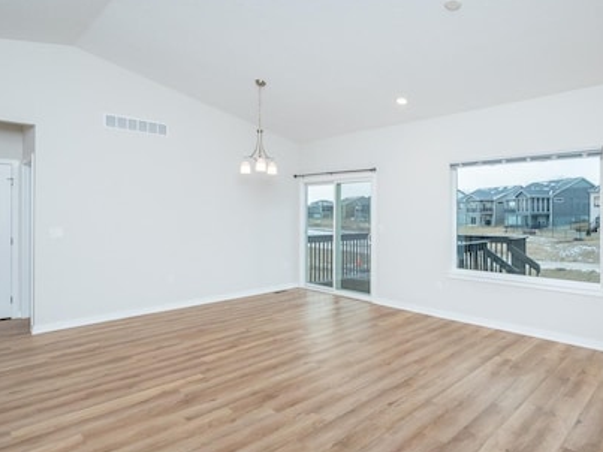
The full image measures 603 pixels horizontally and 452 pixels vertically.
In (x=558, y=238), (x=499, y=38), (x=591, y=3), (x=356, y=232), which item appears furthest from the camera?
(x=356, y=232)

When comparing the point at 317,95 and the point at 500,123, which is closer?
the point at 500,123

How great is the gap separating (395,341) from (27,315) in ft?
17.2

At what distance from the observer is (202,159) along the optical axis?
6.26 metres

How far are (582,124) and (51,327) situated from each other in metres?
6.58

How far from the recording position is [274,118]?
20.6ft

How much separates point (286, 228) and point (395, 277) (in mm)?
2461

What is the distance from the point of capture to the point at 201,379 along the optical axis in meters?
3.51

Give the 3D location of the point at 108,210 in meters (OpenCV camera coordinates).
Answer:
(-2.47, -0.22, 5.58)

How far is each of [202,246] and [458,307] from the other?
3986 mm

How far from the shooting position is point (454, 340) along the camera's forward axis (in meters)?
4.05

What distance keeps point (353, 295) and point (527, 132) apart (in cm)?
371

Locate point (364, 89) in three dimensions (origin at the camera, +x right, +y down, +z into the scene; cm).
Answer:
(83, -173, 464)

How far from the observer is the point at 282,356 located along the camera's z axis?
3.90 metres

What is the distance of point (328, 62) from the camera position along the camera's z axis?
13.9 ft

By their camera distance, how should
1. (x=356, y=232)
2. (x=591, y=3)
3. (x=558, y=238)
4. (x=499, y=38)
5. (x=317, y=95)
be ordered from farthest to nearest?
(x=356, y=232)
(x=317, y=95)
(x=558, y=238)
(x=499, y=38)
(x=591, y=3)

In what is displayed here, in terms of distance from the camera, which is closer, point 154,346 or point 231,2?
point 231,2

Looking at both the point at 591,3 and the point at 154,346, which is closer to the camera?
the point at 591,3

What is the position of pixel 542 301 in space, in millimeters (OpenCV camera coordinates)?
(2794, 877, 3955)

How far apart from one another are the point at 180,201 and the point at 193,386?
11.0 ft

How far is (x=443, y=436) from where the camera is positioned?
7.70ft

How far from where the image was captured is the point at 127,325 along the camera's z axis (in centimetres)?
533

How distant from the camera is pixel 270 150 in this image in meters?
6.93
